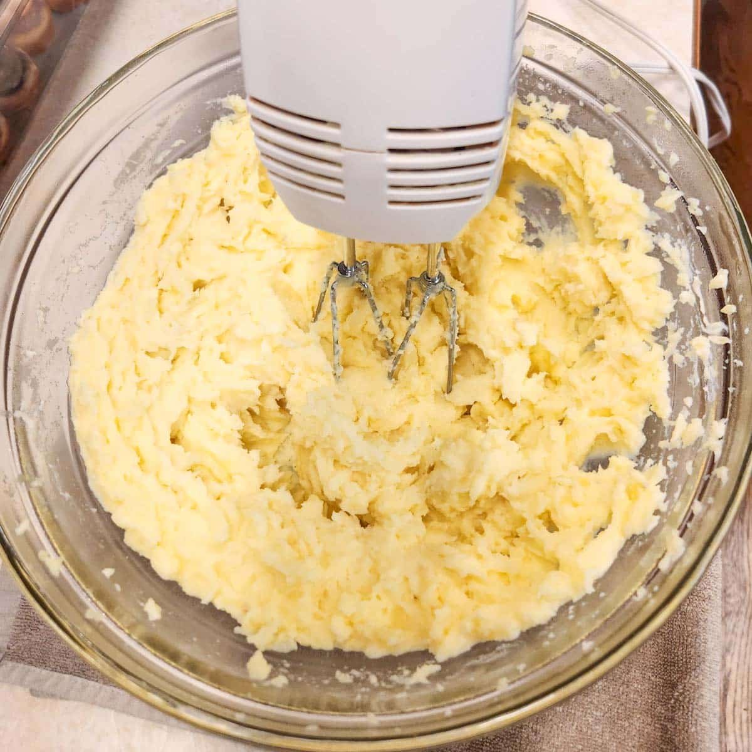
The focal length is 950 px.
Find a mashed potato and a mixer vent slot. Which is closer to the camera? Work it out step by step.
Mashed potato: at (363, 442), depth ≈ 33.7 cm
Mixer vent slot: at (443, 136), depth ≈ 24.5 cm
Depths: 24.5 < 33.7
Closer to the camera: mixer vent slot
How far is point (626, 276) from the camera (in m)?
0.340
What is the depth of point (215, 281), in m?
0.362
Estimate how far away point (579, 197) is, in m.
0.359
